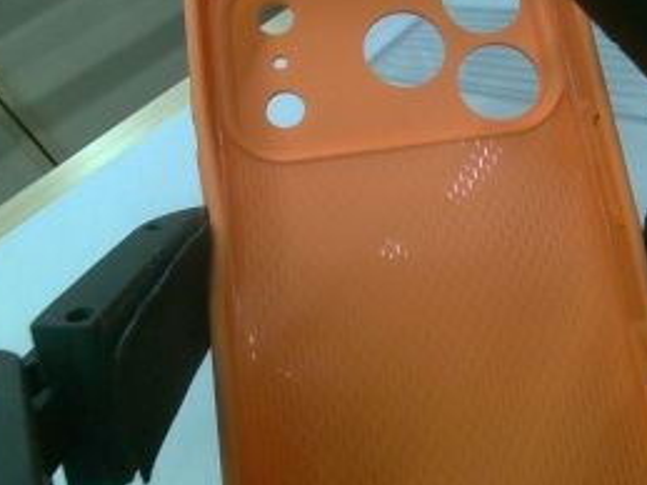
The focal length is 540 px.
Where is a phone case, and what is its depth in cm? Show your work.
Pixel: (443, 373)
Endpoints: (213, 229), (631, 196)
Size in the image = √((631 - 213)² + (229 - 196)²) = 419 px
Real size ≈ 6.5 cm
Depth = focal length · real size / size in the image = 540 · 6.5 / 419 = 8.4 cm
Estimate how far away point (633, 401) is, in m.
0.083
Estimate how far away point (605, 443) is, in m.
0.081
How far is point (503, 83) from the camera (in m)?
0.294
